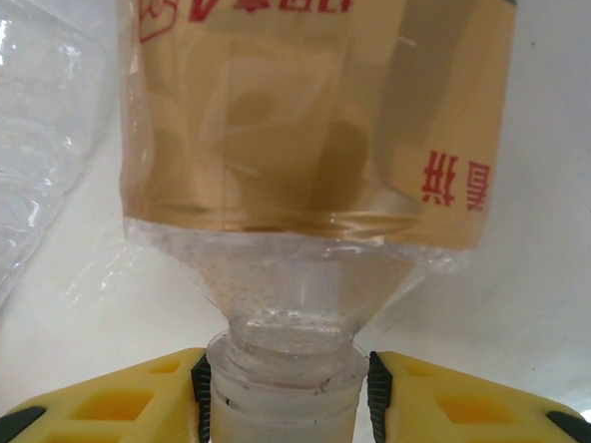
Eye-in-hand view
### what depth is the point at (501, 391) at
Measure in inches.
About 2.7 inches

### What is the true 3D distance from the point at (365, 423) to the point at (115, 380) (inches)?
About 2.8 inches

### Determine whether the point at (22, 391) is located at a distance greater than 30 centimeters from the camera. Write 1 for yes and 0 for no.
0

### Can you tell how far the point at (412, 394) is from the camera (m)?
About 0.068 meters

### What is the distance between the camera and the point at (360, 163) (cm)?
About 4.7 centimeters

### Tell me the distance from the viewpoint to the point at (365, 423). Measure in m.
About 0.110 meters

